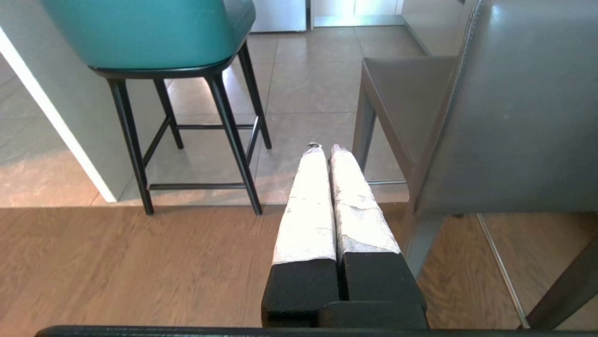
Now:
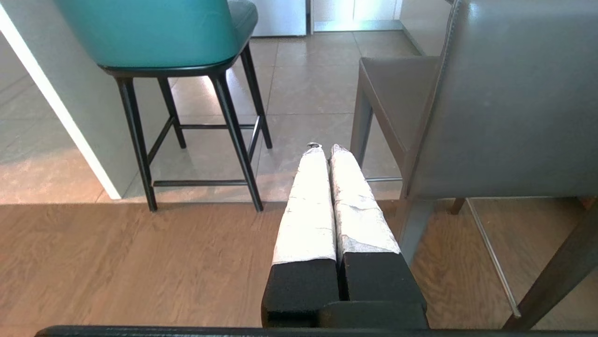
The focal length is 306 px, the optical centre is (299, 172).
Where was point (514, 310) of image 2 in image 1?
[522, 320]
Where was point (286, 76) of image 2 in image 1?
[286, 74]
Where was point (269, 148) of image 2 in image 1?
[268, 148]
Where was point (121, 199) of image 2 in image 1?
[117, 202]
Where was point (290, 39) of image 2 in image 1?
[289, 34]
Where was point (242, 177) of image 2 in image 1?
[240, 179]
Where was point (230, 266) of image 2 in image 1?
[229, 272]
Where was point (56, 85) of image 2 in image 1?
[46, 86]
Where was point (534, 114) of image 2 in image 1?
[558, 127]
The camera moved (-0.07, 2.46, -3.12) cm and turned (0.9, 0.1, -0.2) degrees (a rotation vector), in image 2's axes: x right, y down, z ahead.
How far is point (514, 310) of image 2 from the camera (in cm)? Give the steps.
Same point in image 1: (522, 320)
Lens distortion: small
Without the rotation = (522, 320) rotated by (-0.9, -0.1, 0.2) degrees = (522, 327)
Parallax in y = 327 − 310 = 17 px
Pixels from centre = 327 − 172 = 155 px
Depth = (focal length × move down − pixels from centre × move ahead) ÷ parallax = (306 × 2.46 − 155 × (-3.12)) ÷ 17 = (752.76 − (-483.6)) ÷ 17 = 1236.36 ÷ 17 = 72.7 cm
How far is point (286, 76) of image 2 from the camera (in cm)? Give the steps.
Same point in image 1: (286, 74)
Lens distortion: small
Without the rotation = (286, 74) rotated by (-0.9, -0.1, 0.2) degrees = (286, 79)
Parallax in y = 79 − 76 = 3 px, too small to triangulate
Depth by eye ≈ 192.9 cm
